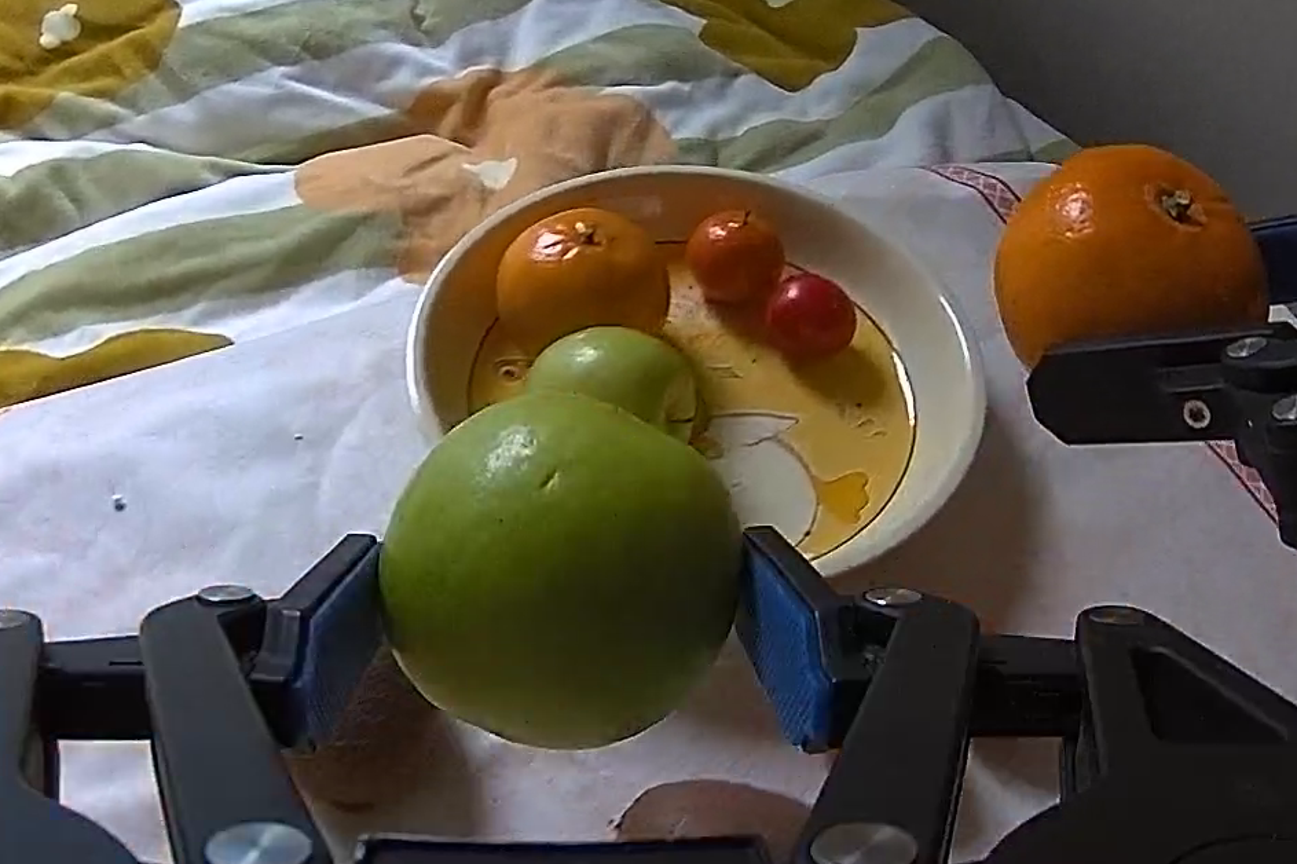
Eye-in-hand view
Prompt: Would nudging the camera rightward bring the orange at 1131,240 closer to the middle of the view?
Response: yes

Prompt: Could the gripper sweep through the whole right half of the photo and hit the orange at 1131,240?
Response: yes

Prompt: If the picture loses rows of pixels from its top, does the green apple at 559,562 outlast the orange at 1131,240?
Response: yes

Prompt: If the photo is trimmed a little at a time from the top, which of the green apple or the orange at 1131,240 gets cut off first?
Response: the orange

